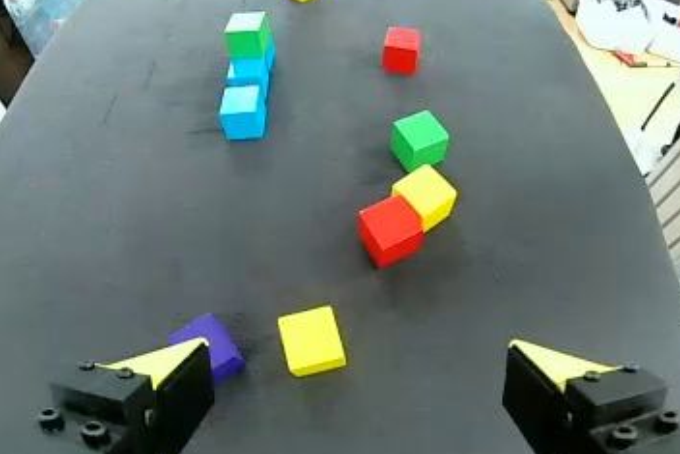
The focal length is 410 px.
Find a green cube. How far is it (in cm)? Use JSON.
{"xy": [418, 136], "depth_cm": 28.2}
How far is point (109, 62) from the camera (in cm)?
38.3
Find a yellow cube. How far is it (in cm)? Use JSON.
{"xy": [310, 333], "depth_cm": 21.1}
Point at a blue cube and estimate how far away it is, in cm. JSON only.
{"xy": [242, 113], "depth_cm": 29.5}
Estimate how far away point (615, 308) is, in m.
0.24
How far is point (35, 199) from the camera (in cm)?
28.5
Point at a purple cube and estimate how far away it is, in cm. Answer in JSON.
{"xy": [225, 354], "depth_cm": 20.3}
